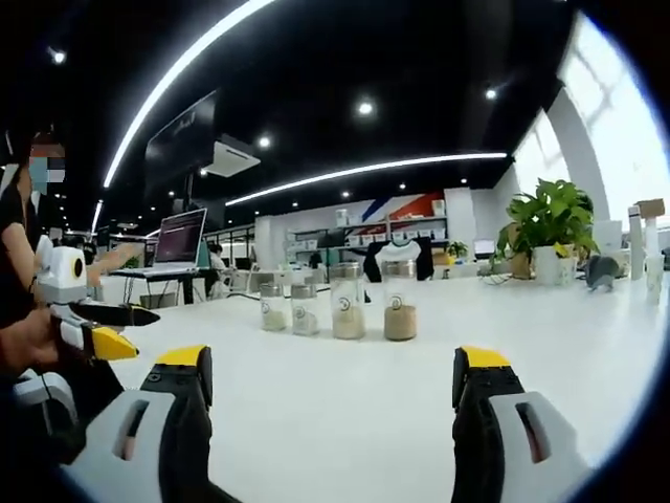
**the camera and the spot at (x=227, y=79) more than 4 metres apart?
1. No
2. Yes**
1.

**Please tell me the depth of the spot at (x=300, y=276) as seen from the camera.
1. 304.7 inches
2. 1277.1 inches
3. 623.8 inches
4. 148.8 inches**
4.

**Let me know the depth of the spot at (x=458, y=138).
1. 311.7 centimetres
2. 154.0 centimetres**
1.

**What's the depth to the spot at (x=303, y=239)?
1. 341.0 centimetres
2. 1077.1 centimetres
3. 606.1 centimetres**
3.

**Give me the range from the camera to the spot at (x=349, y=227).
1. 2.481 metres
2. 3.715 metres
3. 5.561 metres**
3.

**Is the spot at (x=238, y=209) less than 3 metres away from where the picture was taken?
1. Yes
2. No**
2.

